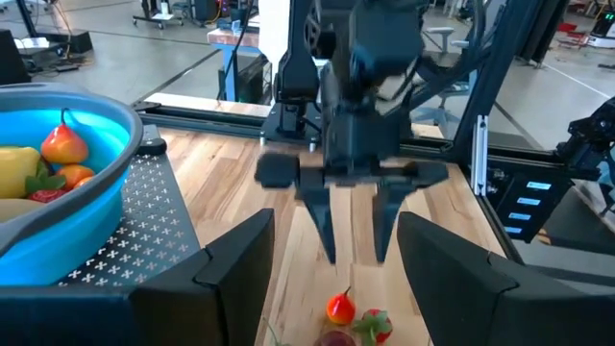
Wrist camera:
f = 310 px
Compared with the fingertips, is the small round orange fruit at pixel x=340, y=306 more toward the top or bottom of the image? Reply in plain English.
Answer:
The small round orange fruit at pixel x=340, y=306 is nearer the bottom of the image than the fingertips.
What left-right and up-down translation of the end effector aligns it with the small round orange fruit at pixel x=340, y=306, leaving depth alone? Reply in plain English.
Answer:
Go 24 mm to the right and 198 mm down.
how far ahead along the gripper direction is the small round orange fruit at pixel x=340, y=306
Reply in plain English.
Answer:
It's 178 mm.
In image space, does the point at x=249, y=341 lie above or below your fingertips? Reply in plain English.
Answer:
The point at x=249, y=341 appears below the fingertips in the shot.
